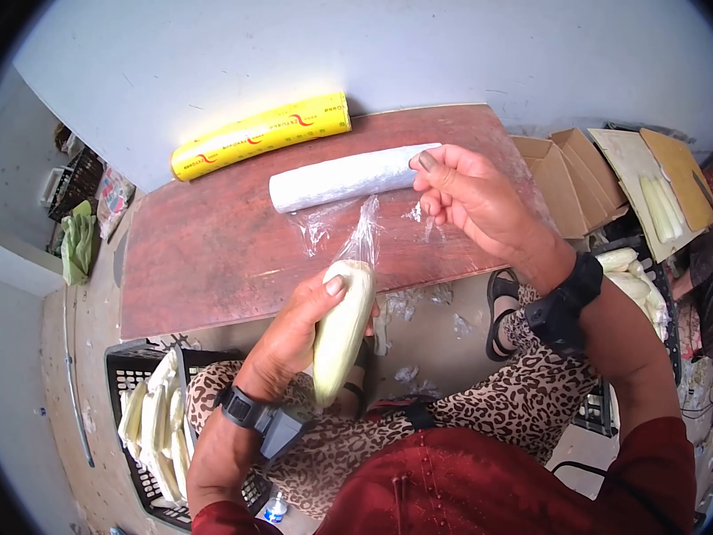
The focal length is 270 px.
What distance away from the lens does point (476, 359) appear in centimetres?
63.2

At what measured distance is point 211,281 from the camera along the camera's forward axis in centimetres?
47.0

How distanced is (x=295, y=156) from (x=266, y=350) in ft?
1.394

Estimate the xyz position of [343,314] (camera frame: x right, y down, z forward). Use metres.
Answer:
(-0.012, 0.041, 0.238)

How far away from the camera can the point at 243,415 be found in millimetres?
227

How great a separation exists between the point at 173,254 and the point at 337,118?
44.4cm

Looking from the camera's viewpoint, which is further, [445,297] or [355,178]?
[445,297]

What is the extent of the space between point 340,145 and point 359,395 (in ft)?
1.811

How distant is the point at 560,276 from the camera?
0.618 feet

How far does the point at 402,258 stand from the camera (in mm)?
431

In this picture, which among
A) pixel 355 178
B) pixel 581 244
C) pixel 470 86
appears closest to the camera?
pixel 355 178

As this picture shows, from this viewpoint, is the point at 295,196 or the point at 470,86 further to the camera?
the point at 470,86

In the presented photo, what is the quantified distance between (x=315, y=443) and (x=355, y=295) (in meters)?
0.245

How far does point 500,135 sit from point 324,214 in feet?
1.387

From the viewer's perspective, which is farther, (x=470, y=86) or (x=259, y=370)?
(x=470, y=86)

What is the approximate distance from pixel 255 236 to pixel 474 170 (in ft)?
1.298

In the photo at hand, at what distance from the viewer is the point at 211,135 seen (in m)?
0.475

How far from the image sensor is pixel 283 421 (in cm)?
23.2

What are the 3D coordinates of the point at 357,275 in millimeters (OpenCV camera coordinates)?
(1, 6, 231)

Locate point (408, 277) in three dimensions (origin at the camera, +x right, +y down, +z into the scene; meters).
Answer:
(0.081, 0.015, 0.419)

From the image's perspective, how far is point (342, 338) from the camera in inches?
9.72

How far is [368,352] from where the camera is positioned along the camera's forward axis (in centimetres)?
66.3

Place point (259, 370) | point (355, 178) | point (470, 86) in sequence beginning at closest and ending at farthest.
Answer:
1. point (259, 370)
2. point (355, 178)
3. point (470, 86)
